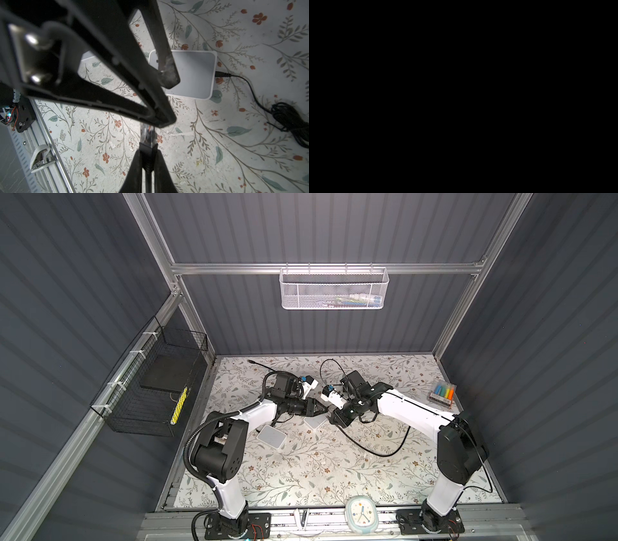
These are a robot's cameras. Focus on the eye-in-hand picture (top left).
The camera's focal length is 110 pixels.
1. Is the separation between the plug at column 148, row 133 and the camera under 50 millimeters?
no
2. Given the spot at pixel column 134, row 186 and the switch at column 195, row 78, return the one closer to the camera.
the spot at pixel column 134, row 186
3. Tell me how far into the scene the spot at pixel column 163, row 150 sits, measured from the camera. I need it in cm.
19.5 centimeters
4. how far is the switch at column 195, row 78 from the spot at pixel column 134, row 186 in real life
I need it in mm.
150 millimeters
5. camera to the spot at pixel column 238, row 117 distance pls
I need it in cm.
16.6 centimeters
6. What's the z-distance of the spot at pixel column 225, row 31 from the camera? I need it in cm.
17.5 centimeters
